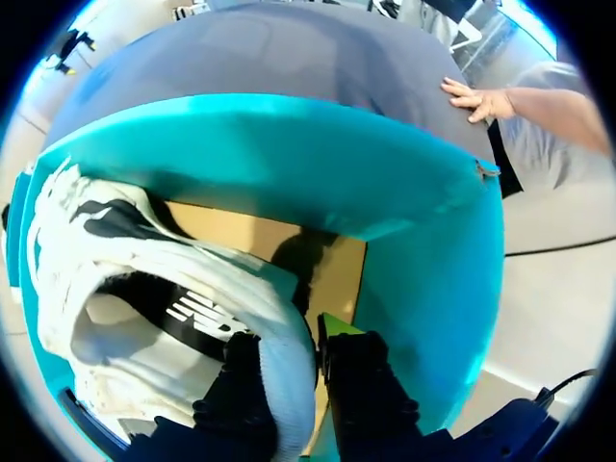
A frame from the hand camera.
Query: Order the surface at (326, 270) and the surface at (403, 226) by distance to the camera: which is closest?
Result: The surface at (403, 226)
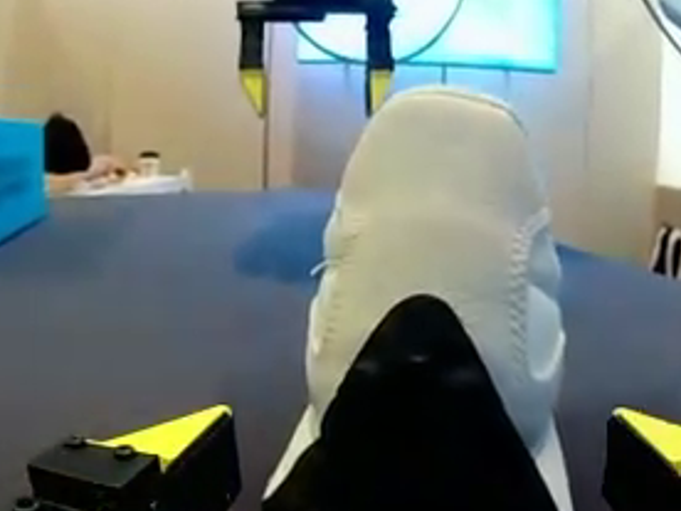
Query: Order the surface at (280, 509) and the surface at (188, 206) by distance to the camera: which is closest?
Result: The surface at (280, 509)
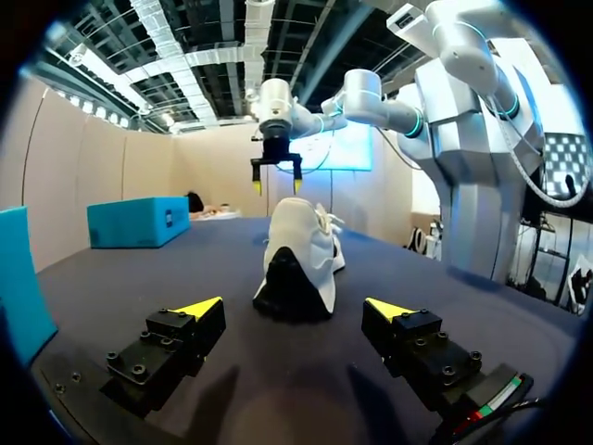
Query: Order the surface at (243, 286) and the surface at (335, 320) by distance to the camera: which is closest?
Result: The surface at (335, 320)
